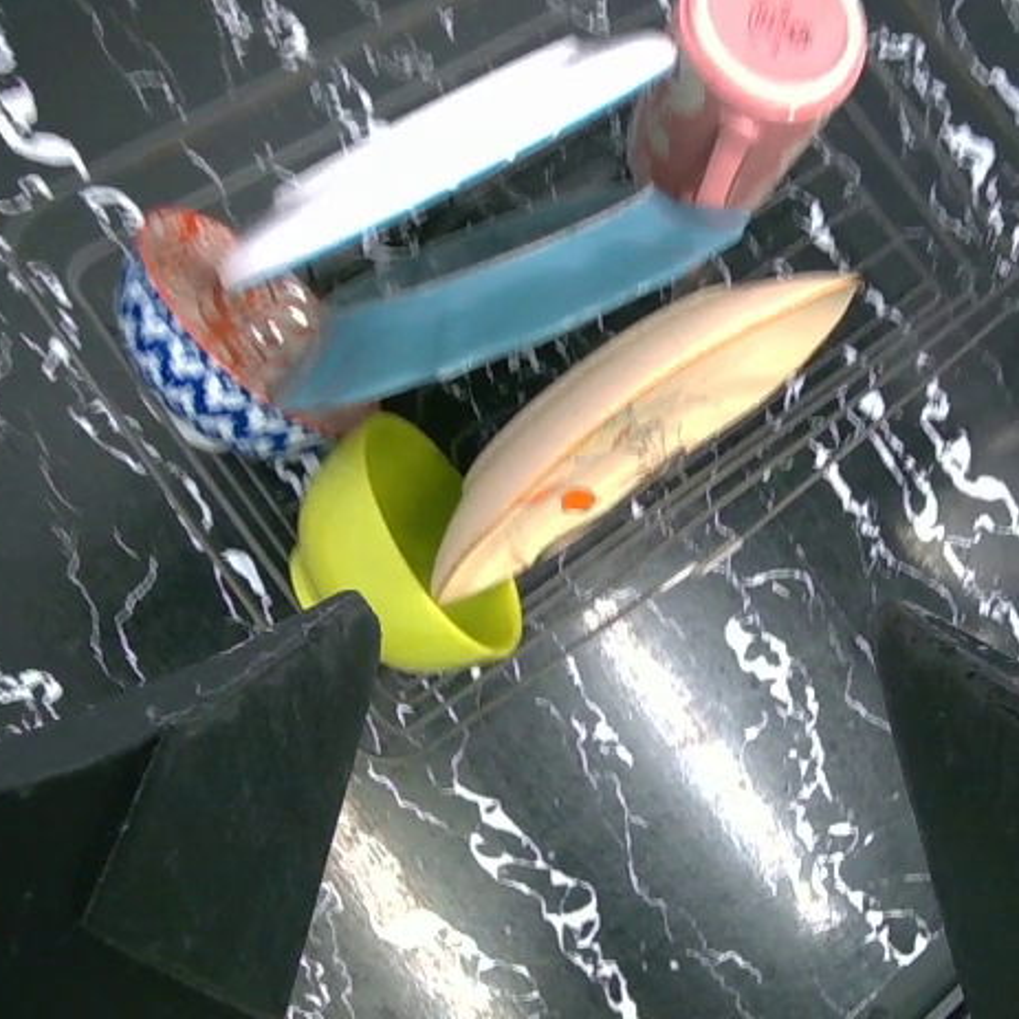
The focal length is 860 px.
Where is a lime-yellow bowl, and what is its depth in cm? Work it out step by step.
Location: (384, 496)
Endpoints: (335, 450), (446, 670)
Span in pixels = sqrt((446 - 335)^2 + (670 - 450)^2) = 246 px
Real span ≈ 9.4 cm
Depth = focal length * real span / span in pixels = 860 * 9.4 / 246 = 32.9 cm
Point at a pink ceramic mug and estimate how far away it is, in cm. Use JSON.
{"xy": [771, 34], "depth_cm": 36.6}
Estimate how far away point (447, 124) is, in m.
0.28
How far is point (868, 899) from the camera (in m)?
0.45
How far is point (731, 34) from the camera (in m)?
0.36
